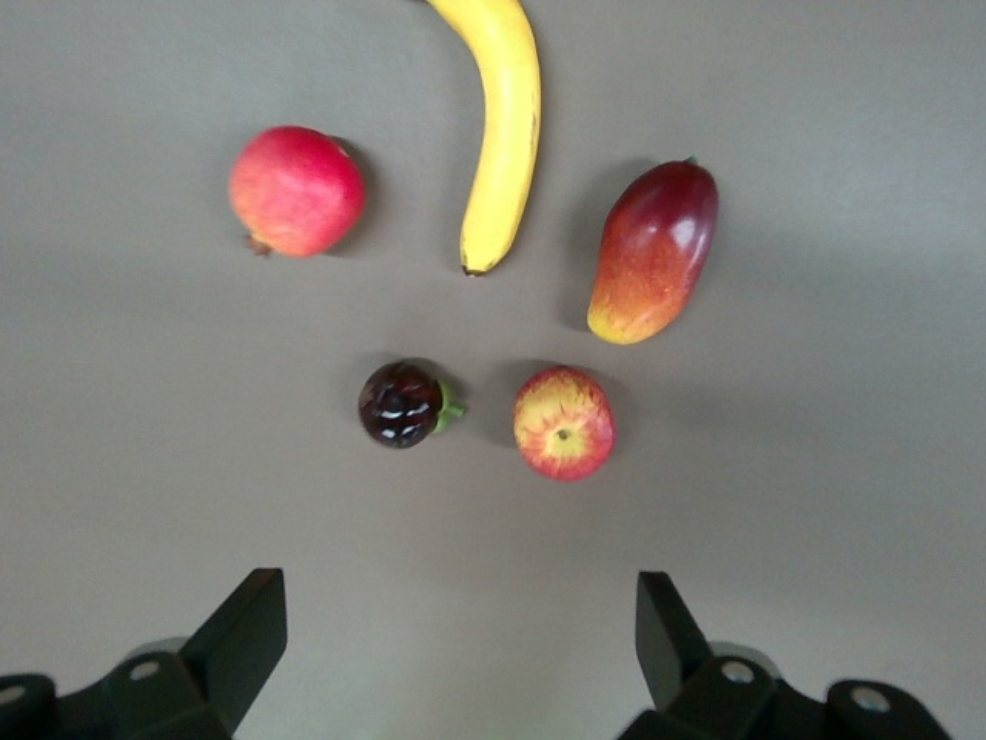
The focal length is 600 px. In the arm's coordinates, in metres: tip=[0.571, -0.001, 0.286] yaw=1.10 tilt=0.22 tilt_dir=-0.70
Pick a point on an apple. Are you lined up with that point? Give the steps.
Apple: pixel (563, 415)
Where the gripper would land: (503, 342)
Offset right in the picture ≈ 0.041 m
Offset up in the picture ≈ -0.034 m
Picture right, in the arm's axes = (cos(yaw), sin(yaw)) = (cos(1.10), sin(1.10)) = (0.454, 0.891)
Picture up, in the arm's axes = (-sin(yaw), cos(yaw)) = (-0.891, 0.454)
Move = offset right × picture right + offset up × picture up = 0.041 × (0.454, 0.891) + (-0.034) × (-0.891, 0.454) = (0.049, 0.021) m
New position = tip + move = (0.571, -0.001) + (0.049, 0.021) = (0.620, 0.020) m
Distance to move = √(0.049² + 0.021²) = 0.053 m
Lined up (within 0.02 m)? 0.053 ≥ 0.02, so no
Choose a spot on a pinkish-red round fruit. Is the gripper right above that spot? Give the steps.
Pinkish-red round fruit: pixel (296, 184)
Where the gripper would land: (503, 342)
Offset right in the picture ≈ -0.118 m
Offset up in the picture ≈ 0.114 m
Picture right, in the arm's axes = (cos(yaw), sin(yaw)) = (cos(1.10), sin(1.10)) = (0.454, 0.891)
Picture up, in the arm's axes = (-sin(yaw), cos(yaw)) = (-0.891, 0.454)
Move = offset right × picture right + offset up × picture up = -0.118 × (0.454, 0.891) + 0.114 × (-0.891, 0.454) = (-0.155, -0.053) m
New position = tip + move = (0.571, -0.001) + (-0.155, -0.053) = (0.416, -0.054) m
Distance to move = √((-0.155)² + (-0.053)²) = 0.164 m
Lined up (within 0.02 m)? 0.164 ≥ 0.02, so no
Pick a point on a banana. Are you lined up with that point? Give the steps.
Banana: pixel (495, 30)
Where the gripper would land: (503, 342)
Offset right in the picture ≈ -0.001 m
Offset up in the picture ≈ 0.197 m
Picture right, in the arm's axes = (cos(yaw), sin(yaw)) = (cos(1.10), sin(1.10)) = (0.454, 0.891)
Picture up, in the arm's axes = (-sin(yaw), cos(yaw)) = (-0.891, 0.454)
Move = offset right × picture right + offset up × picture up = -0.001 × (0.454, 0.891) + 0.197 × (-0.891, 0.454) = (-0.176, 0.089) m
New position = tip + move = (0.571, -0.001) + (-0.176, 0.089) = (0.395, 0.088) m
Distance to move = √((-0.176)² + 0.089²) = 0.197 m
Lined up (within 0.02 m)? 0.197 ≥ 0.02, so no
